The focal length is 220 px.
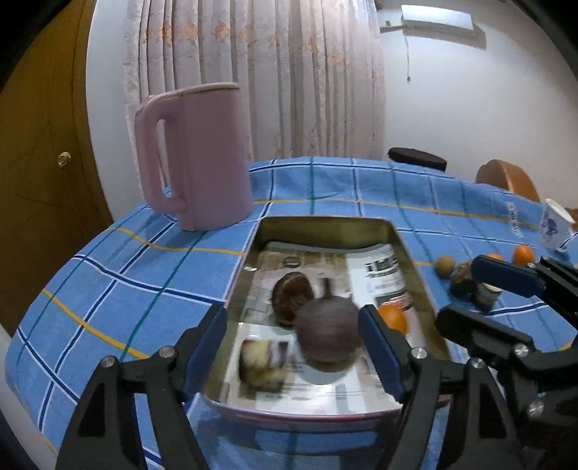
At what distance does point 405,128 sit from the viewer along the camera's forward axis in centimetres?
200.7

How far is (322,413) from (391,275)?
0.15 m

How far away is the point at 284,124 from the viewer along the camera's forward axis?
1158 mm

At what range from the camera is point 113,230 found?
0.885 ft

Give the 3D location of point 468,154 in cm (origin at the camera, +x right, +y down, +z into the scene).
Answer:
(198.4, -106.1, 171.1)

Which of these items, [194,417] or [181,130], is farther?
[181,130]

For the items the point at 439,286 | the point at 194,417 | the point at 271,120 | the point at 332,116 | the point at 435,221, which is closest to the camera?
the point at 194,417

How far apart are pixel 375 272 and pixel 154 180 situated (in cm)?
27.9

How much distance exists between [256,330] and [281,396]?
2.43 inches

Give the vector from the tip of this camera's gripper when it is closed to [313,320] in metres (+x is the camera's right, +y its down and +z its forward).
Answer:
(0.014, 0.010, 0.003)

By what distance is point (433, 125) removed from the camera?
5.916 feet

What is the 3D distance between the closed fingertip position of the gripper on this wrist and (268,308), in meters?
0.07

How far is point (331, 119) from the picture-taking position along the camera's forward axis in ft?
4.69

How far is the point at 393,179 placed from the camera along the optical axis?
0.37 m

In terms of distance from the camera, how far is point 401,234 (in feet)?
0.94

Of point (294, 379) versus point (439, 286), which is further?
point (439, 286)

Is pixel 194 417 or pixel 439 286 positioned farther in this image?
pixel 439 286

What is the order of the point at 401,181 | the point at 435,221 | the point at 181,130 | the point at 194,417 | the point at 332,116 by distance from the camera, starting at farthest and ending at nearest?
the point at 332,116 → the point at 401,181 → the point at 435,221 → the point at 181,130 → the point at 194,417

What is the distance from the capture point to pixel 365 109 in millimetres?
1732

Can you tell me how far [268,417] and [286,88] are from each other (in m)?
1.39

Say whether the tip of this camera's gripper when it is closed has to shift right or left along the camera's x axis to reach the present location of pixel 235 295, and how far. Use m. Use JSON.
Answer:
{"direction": "left", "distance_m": 0.042}

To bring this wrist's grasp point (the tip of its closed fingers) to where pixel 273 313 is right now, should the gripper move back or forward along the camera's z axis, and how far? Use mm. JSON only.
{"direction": "forward", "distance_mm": 58}

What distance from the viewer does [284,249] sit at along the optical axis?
0.852 ft

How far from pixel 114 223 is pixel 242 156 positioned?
25.2 cm

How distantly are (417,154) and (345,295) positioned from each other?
86.70 inches

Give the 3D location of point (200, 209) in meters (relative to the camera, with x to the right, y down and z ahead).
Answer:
(-0.131, -0.057, 0.298)

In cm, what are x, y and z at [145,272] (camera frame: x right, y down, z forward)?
(-18.0, 2.9, 23.0)
